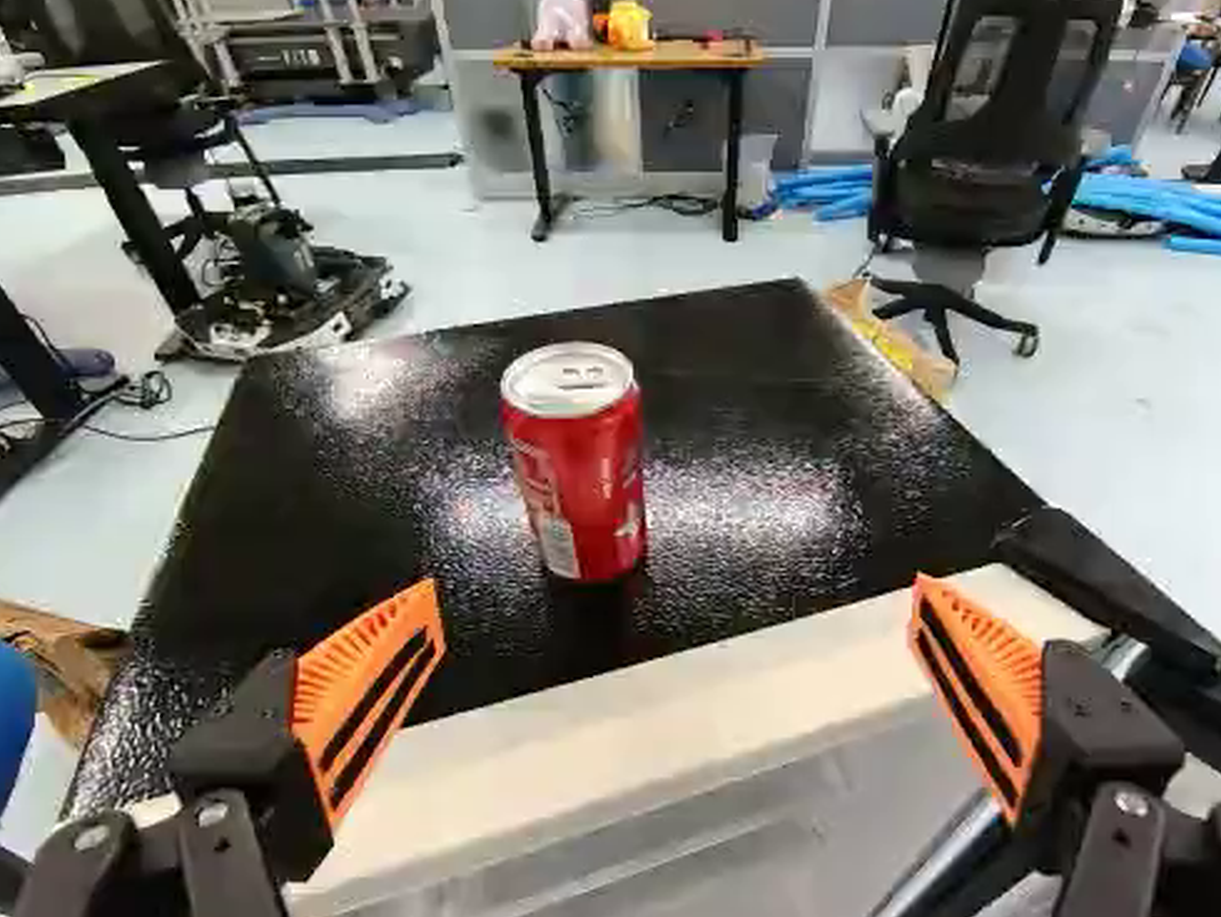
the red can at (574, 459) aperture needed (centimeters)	5.3
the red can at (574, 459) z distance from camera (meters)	0.242
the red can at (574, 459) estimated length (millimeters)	113
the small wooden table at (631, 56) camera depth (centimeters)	221.6
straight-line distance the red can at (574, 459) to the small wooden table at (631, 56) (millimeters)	2492
